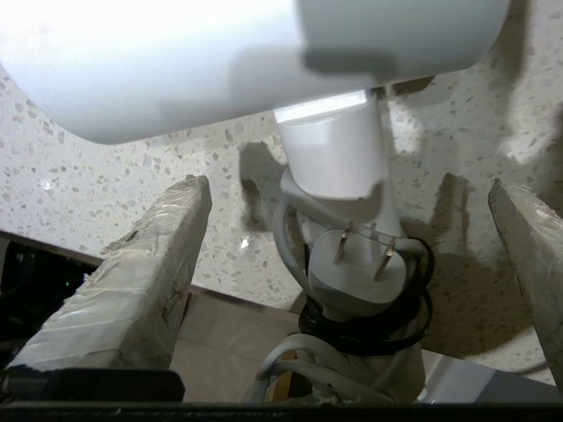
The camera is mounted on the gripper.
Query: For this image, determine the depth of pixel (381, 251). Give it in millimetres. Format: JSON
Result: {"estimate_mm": 124}
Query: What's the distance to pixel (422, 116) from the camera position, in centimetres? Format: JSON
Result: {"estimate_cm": 14.7}
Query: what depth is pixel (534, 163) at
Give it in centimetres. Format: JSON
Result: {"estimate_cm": 14.6}
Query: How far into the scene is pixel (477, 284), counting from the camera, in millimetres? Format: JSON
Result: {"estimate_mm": 171}
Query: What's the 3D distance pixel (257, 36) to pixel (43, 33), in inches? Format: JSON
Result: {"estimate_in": 2.0}
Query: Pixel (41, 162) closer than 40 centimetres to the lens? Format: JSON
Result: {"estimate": true}
